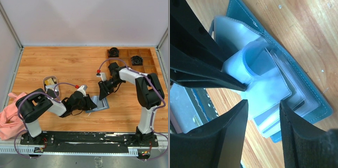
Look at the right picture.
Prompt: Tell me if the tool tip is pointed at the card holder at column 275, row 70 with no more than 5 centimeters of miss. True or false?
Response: true

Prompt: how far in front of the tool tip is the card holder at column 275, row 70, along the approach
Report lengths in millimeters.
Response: 25

